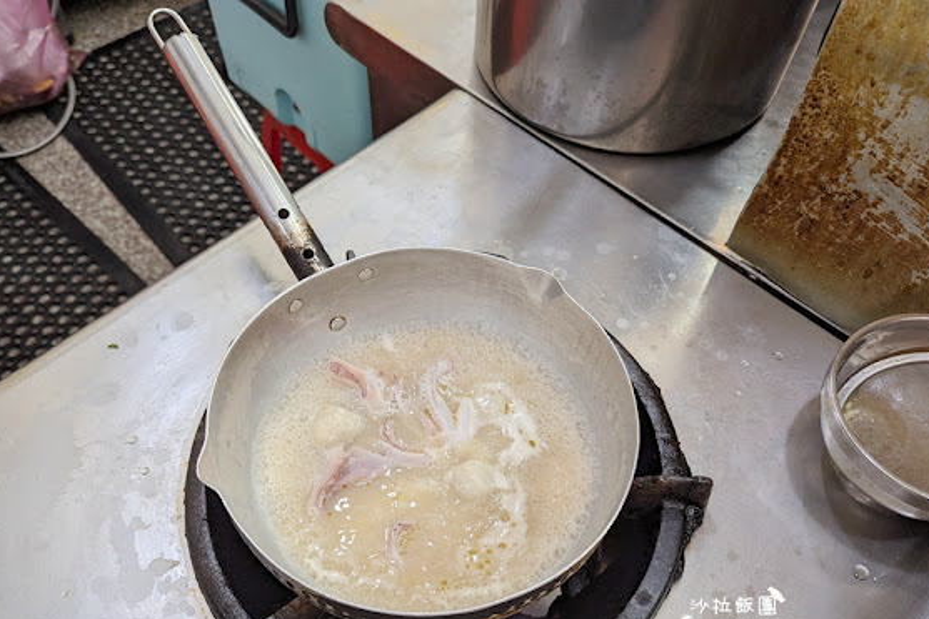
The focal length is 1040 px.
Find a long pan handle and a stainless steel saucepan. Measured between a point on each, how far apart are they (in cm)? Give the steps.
Long pan handle: pixel (241, 149), depth ~ 54.0 cm
Stainless steel saucepan: pixel (384, 309), depth ~ 56.5 cm
Offset across the image ~ 10.9 cm
Depth offset = 56.5 - 54.0 = 2.5 cm
Distance = sqrt(offset across the image**2 + depth offset**2) = sqrt(10.9**2 + 2.5**2) = 11.2 cm
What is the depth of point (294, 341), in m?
0.547
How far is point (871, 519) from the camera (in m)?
0.506
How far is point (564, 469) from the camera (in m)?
0.519
